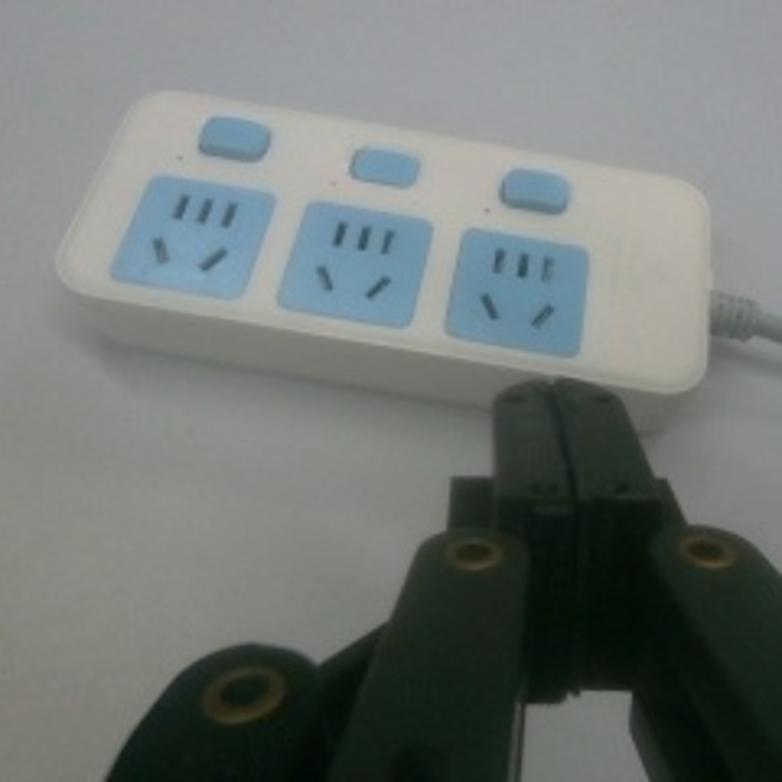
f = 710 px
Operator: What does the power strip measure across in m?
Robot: It's about 0.075 m across.
